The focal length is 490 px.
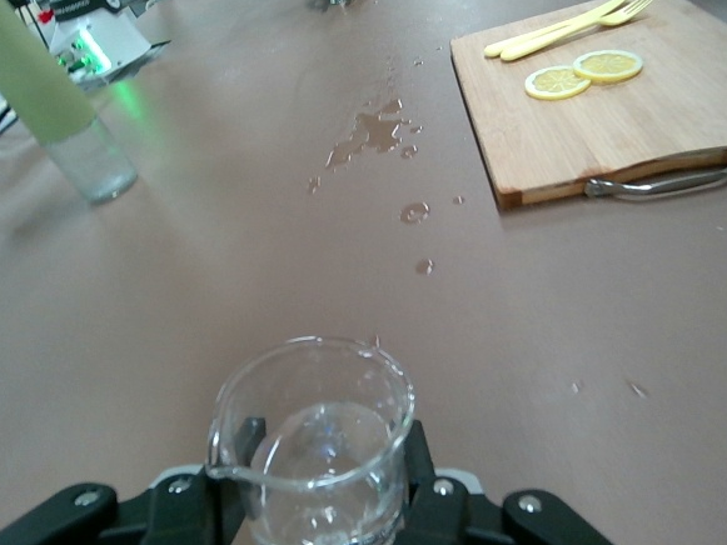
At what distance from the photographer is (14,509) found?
0.975 feet

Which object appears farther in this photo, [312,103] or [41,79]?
[312,103]

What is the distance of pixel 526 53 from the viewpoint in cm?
49.6

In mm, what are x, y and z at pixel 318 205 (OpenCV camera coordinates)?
(-41, -61, 441)

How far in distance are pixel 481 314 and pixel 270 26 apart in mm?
840

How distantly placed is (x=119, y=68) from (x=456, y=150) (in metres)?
0.850

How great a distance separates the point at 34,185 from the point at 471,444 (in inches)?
27.80

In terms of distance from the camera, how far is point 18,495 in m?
0.303

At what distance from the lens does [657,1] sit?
507mm

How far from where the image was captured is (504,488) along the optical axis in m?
0.228

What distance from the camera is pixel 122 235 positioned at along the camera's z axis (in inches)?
19.89

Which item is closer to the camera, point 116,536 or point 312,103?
point 116,536

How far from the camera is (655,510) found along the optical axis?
20.5cm

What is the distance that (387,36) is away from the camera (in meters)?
0.708

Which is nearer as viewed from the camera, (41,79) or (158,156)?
(41,79)

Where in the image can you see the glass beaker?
(313,449)

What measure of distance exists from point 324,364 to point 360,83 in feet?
1.656

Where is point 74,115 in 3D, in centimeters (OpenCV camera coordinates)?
(-31.6, -17.2, 52.4)
